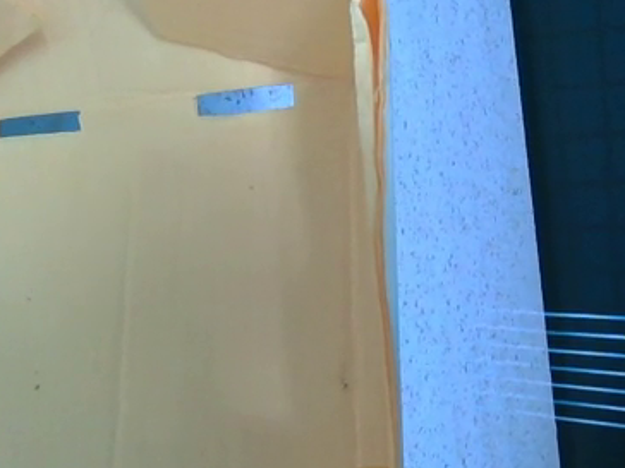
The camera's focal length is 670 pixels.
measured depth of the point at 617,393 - 21.8 inches.
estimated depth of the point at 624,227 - 19.6 inches.
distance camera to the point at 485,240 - 16.8 inches.
